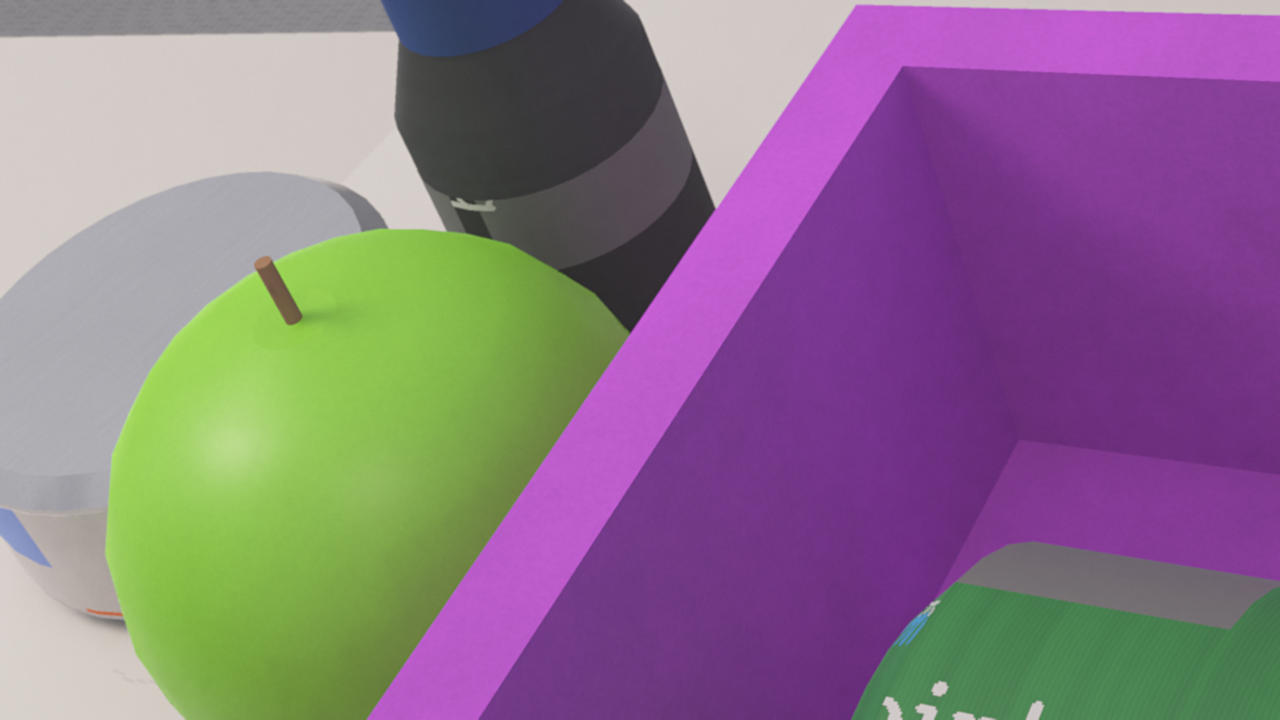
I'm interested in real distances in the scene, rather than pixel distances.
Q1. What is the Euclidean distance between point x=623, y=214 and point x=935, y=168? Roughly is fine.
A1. Around 6 cm, point to point.

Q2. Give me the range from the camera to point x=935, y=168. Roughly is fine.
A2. It's about 33 cm away.

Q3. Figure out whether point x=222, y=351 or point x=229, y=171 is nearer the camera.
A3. Point x=222, y=351, it seems.

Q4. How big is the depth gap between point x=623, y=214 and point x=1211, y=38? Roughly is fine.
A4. Roughly 7 cm.

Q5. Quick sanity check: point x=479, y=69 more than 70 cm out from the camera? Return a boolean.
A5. False

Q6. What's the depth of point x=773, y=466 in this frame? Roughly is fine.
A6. Looks like 30 cm.

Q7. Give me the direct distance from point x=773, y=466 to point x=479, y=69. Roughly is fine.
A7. About 9 cm apart.

